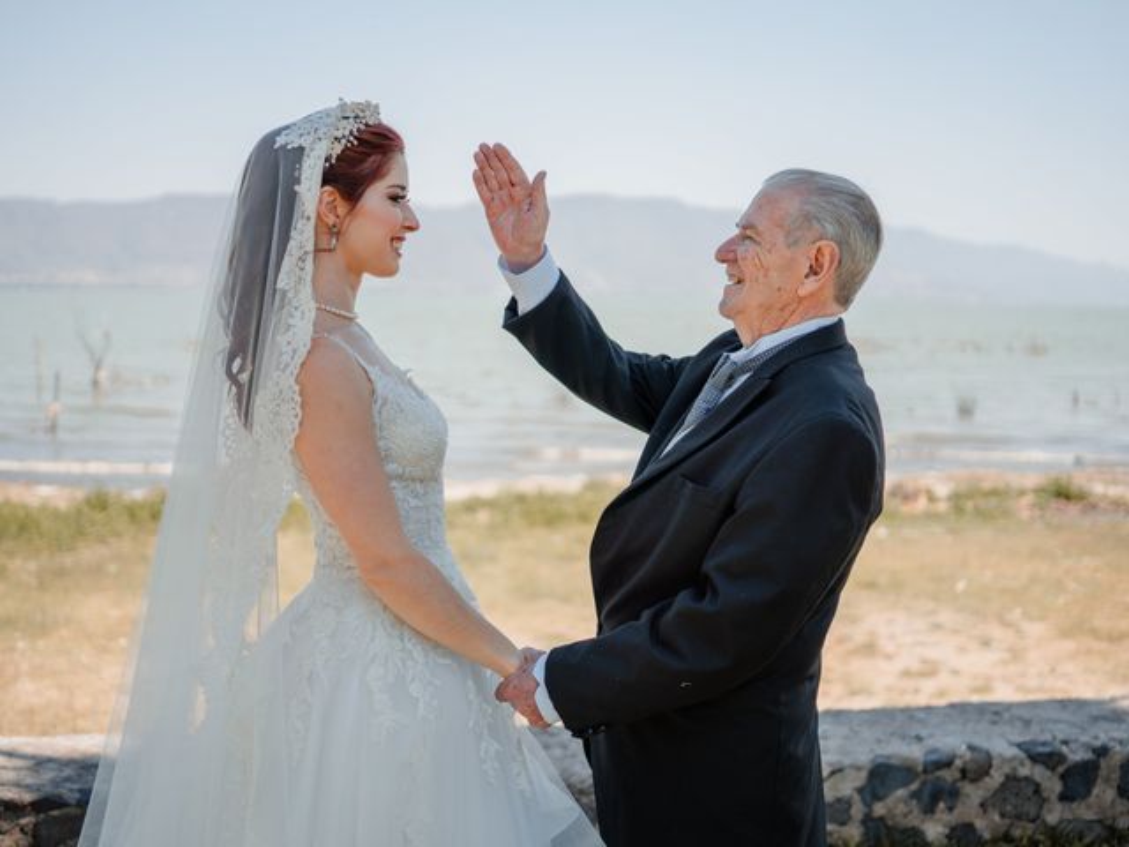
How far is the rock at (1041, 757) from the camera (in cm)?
398.8
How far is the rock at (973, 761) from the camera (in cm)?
396.3
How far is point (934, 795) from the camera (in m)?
3.94
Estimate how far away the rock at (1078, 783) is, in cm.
402.3
